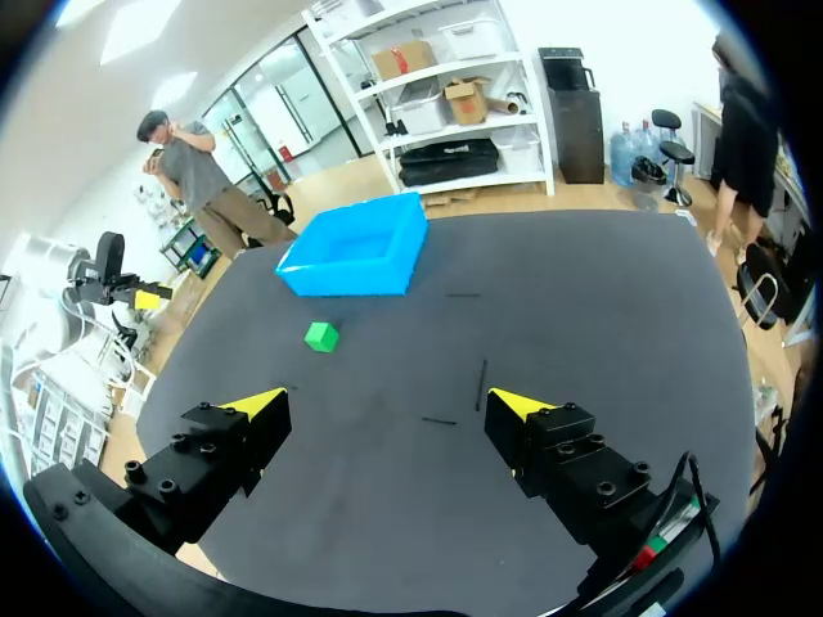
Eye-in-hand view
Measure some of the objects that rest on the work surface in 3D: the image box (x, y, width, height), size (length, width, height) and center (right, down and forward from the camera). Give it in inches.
1. green cube: [305, 323, 34, 30]; [1.4, 1.3, 1.1]; [-4.8, 1.7, 14.4] in

